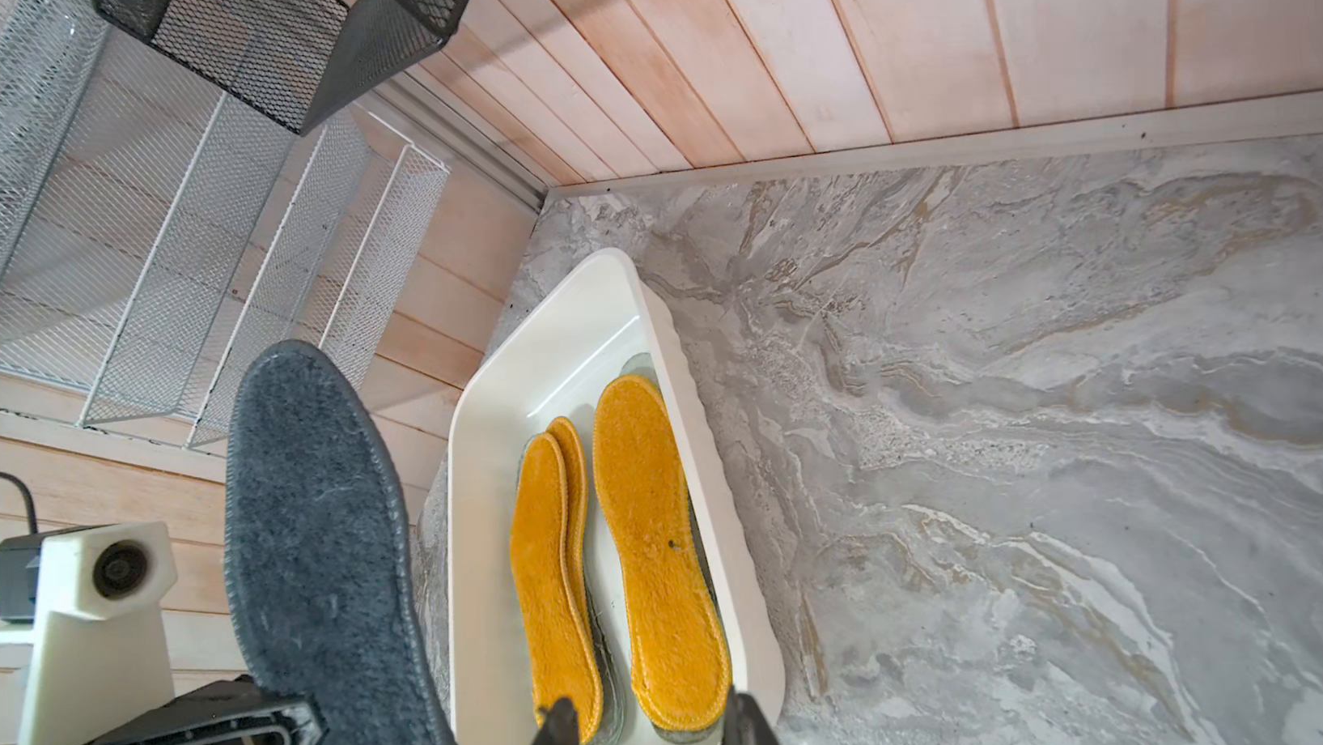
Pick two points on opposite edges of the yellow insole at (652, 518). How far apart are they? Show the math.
Actual span ~ 23.2 cm
Edge pixels: (626, 375), (691, 731)
Span in pixels = sqrt((691 - 626)**2 + (731 - 375)**2) = 362 px
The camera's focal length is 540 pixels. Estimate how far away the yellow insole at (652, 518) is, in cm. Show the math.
Depth = focal length * actual span / span in pixels = 540 * 23.2 / 362 = 34.6 cm
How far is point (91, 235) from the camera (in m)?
0.471
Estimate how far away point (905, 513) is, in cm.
29.1
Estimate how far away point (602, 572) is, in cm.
41.7
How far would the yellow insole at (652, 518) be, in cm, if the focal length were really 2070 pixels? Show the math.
Depth = focal length * actual span / span in pixels = 2070 * 23.2 / 362 = 132.7 cm
